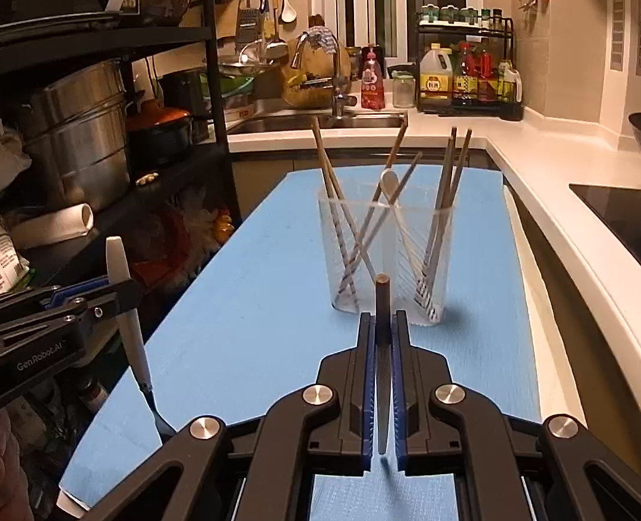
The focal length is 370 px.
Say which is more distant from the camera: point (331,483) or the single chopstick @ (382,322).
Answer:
Point (331,483).
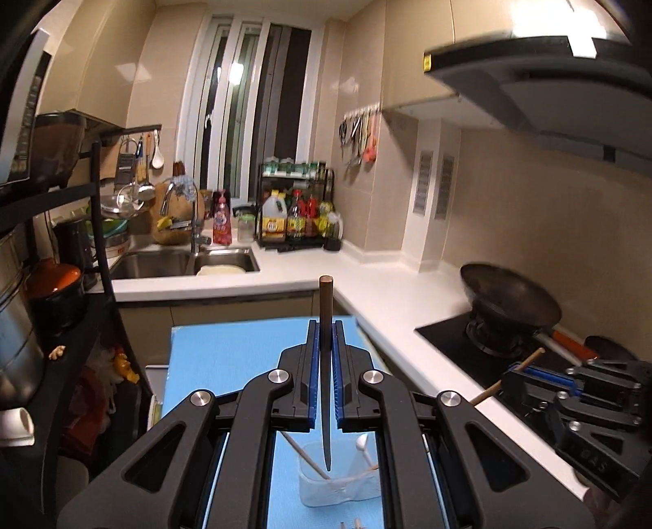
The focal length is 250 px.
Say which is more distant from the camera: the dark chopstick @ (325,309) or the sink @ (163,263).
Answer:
The sink.
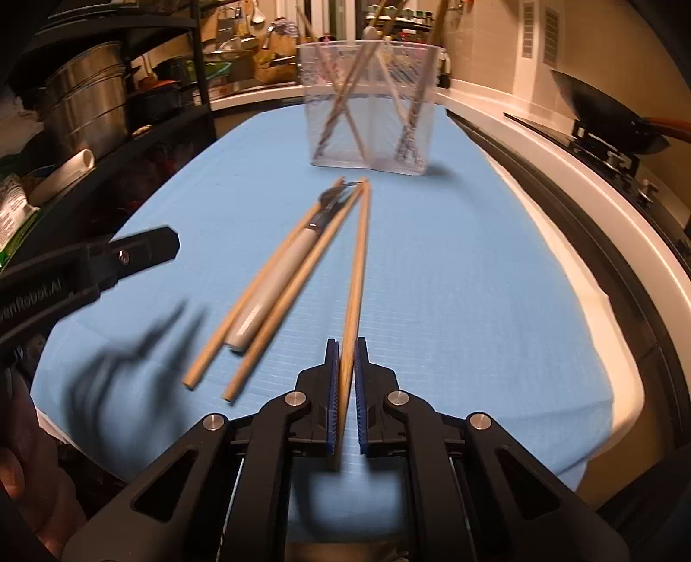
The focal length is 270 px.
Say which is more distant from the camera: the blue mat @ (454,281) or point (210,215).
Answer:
Point (210,215).
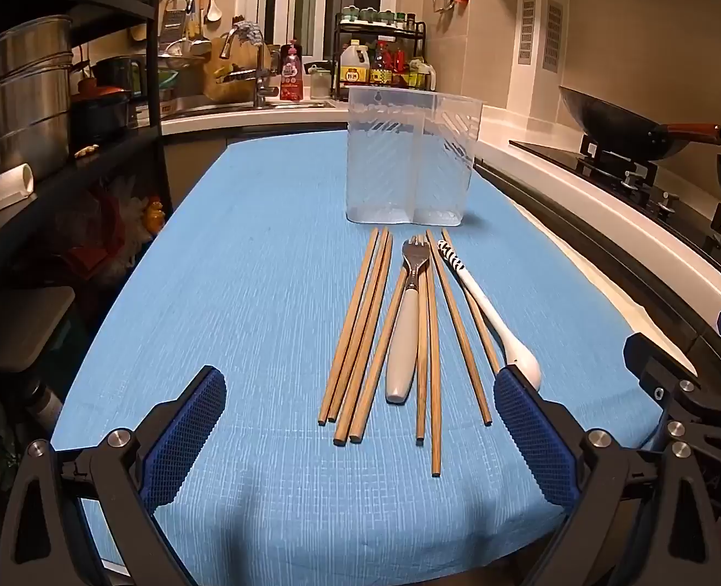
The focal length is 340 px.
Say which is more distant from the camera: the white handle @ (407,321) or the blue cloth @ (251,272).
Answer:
The blue cloth.
